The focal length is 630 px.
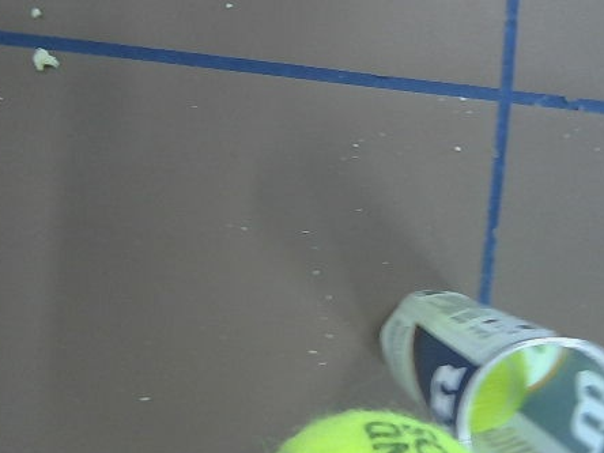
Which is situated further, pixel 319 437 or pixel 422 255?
pixel 422 255

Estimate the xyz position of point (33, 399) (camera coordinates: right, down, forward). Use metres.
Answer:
(-0.190, 0.122, 0.459)

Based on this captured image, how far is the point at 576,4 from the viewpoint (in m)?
0.473

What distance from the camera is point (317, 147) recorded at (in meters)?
0.466

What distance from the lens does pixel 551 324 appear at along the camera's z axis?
47.8cm

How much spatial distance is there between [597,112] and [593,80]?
24 millimetres

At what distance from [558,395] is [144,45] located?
35.6 cm

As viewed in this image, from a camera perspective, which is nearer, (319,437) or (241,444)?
(319,437)

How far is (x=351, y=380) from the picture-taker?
0.470m

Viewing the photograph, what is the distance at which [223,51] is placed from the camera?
462mm

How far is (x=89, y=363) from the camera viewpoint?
1.513ft

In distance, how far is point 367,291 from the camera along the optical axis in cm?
47.0

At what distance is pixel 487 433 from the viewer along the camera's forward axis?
357 millimetres

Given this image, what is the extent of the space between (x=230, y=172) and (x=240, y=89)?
0.201 ft

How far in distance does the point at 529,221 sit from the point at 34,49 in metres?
0.385

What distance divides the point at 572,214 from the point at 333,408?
23.3 cm

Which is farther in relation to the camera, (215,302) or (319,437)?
(215,302)

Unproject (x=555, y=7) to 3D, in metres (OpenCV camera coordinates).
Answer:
(0.194, -0.168, 0.472)

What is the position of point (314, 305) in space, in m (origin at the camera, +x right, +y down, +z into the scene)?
(0.010, 0.058, 0.468)

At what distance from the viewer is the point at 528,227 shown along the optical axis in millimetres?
475

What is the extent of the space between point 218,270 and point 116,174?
0.101 metres
